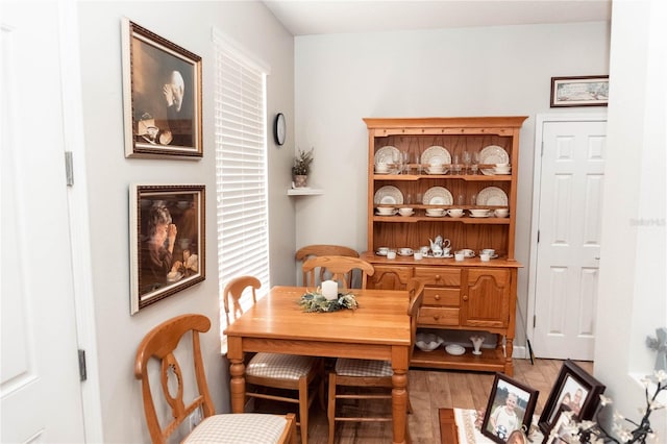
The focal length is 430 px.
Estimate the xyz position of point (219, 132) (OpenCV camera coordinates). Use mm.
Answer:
(-670, -523, 2551)

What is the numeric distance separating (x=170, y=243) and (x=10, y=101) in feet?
2.90

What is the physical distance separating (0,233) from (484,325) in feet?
10.7

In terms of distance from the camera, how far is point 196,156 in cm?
215

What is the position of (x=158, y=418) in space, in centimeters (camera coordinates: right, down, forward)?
(-77, 87, 192)

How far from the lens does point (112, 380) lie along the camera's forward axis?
160cm

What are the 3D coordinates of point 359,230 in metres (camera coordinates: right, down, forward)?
(0.24, 0.08, 4.05)

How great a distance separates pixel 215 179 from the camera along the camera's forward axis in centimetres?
244

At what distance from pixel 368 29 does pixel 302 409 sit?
10.1 feet

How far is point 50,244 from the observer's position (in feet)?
4.41

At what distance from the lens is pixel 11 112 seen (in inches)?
47.5

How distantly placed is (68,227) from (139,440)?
3.11ft

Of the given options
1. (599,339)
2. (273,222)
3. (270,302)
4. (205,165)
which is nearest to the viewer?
(599,339)

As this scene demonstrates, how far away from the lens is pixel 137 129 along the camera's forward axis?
1.70 m

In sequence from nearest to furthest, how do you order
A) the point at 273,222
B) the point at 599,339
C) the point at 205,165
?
1. the point at 599,339
2. the point at 205,165
3. the point at 273,222

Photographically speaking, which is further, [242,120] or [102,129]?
[242,120]

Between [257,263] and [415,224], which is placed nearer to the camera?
[257,263]

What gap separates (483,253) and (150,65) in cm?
286

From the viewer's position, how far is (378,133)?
11.9 ft

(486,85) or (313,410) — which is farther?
(486,85)

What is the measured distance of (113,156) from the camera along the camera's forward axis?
1.59m

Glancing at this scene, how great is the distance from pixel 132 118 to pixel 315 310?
149 centimetres

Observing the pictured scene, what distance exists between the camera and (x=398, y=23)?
363 centimetres
